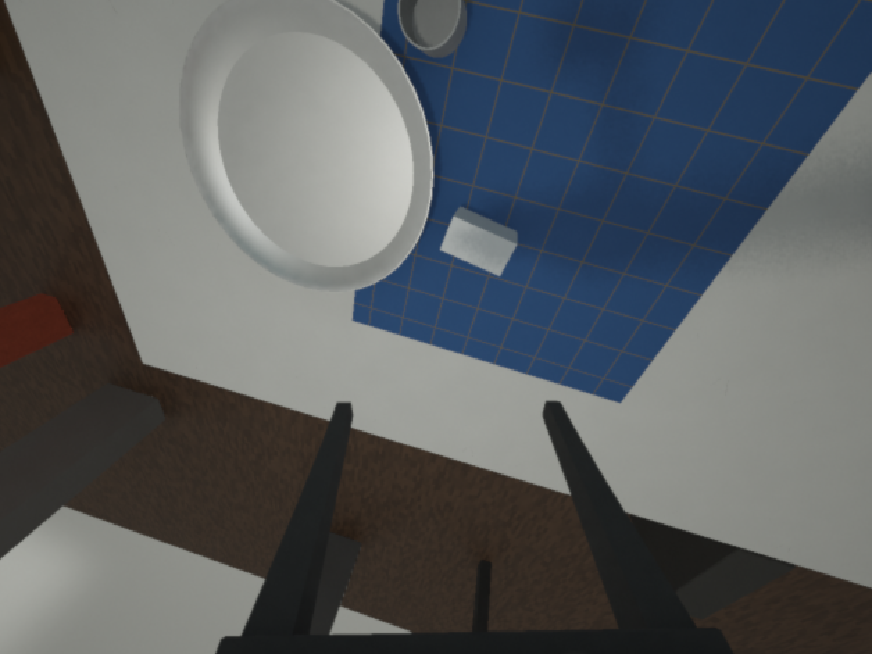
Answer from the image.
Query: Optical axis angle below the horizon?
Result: 57 degrees
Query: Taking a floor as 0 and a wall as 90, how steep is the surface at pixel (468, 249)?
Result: 0 degrees
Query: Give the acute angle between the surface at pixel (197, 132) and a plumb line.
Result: 49 degrees
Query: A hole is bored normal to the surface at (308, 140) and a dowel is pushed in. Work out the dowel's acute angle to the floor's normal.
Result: 0 degrees
